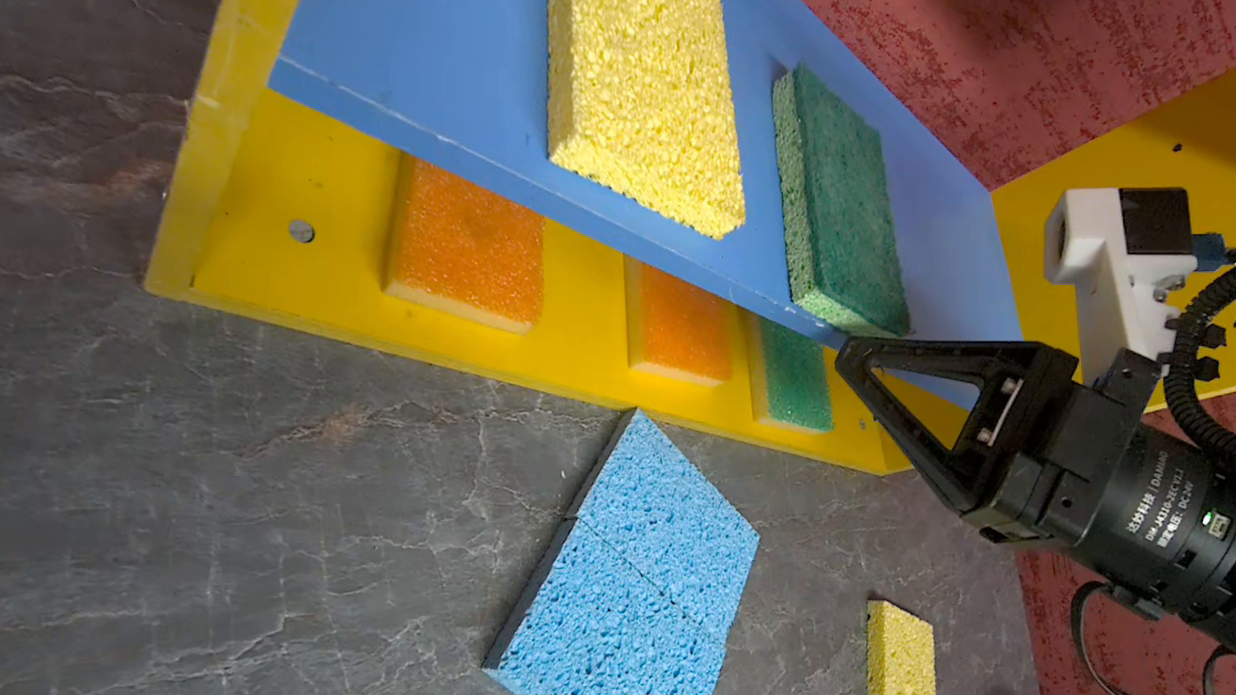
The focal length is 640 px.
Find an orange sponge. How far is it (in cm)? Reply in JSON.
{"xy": [462, 264], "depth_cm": 29.4}
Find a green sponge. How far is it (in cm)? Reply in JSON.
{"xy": [832, 163], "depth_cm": 29.8}
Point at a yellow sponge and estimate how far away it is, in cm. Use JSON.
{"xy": [637, 45], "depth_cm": 22.1}
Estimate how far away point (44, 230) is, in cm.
21.9
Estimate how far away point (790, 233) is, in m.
0.283
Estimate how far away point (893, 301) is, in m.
0.305
